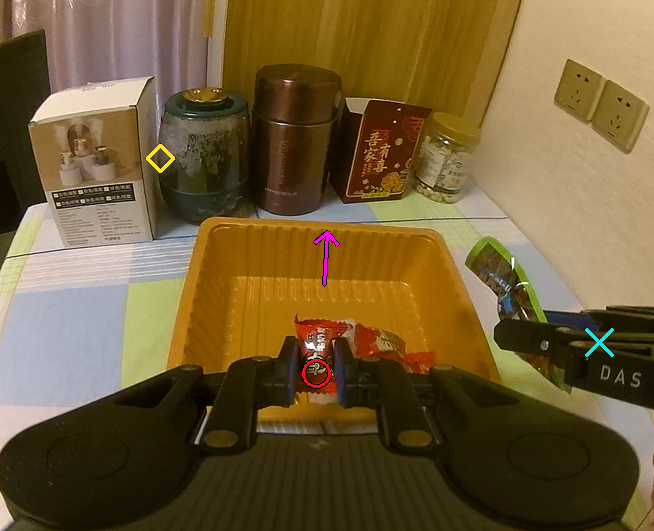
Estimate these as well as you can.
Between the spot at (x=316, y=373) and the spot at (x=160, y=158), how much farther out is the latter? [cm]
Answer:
Approximately 21.8 centimeters
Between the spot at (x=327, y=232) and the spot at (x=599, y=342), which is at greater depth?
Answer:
The spot at (x=327, y=232)
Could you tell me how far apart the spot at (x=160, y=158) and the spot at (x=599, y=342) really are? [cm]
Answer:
Approximately 44.8 centimeters
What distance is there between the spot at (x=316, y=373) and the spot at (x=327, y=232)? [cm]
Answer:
Approximately 23.2 centimeters
